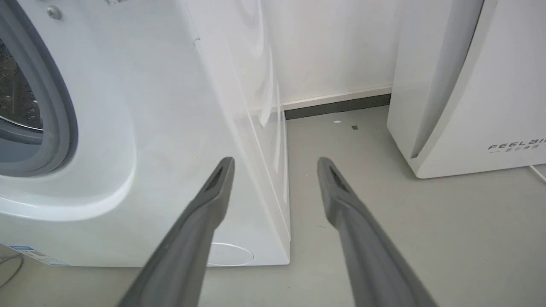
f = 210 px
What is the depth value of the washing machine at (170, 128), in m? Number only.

0.180

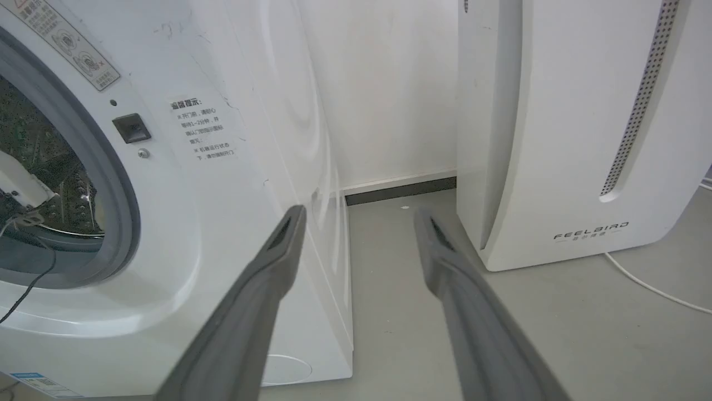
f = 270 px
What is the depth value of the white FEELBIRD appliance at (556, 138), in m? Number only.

0.391

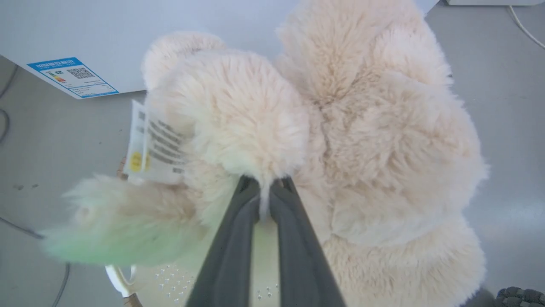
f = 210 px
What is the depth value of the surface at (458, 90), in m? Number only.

0.492

